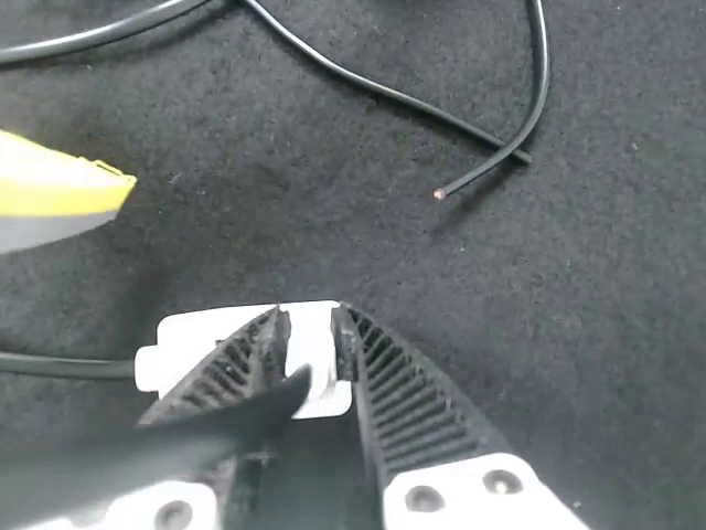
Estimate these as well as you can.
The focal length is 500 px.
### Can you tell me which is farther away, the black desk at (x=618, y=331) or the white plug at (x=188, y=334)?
The black desk.

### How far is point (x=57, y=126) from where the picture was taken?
~155 mm.

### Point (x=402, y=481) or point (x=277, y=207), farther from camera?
Point (x=277, y=207).

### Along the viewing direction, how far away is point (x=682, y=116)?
~157 mm.

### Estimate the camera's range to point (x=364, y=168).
~154 mm.

